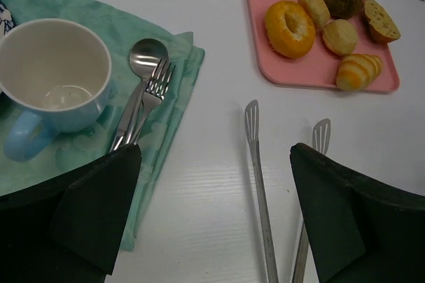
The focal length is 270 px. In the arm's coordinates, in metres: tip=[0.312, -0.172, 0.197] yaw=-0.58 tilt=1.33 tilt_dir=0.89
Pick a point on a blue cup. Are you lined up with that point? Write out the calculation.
Blue cup: at (52, 84)
Spot straight below the gripper: (160, 196)
Offset right in the picture ≈ -0.123 m
Offset up in the picture ≈ 0.097 m
Picture right, in the arm's axes = (cos(yaw), sin(yaw)) = (cos(-0.58), sin(-0.58)) = (0.836, -0.548)
Picture up, in the arm's axes = (-sin(yaw), cos(yaw)) = (0.548, 0.836)
Move = offset right × picture right + offset up × picture up = -0.123 × (0.836, -0.548) + 0.097 × (0.548, 0.836) = (-0.050, 0.148) m
Goal = tip + move = (0.312, -0.172) + (-0.050, 0.148) = (0.262, -0.024) m
Length of the move = √((-0.050)² + 0.148²) = 0.156 m
Lined up (within 0.02 m)? 0.156 ≥ 0.02, so no
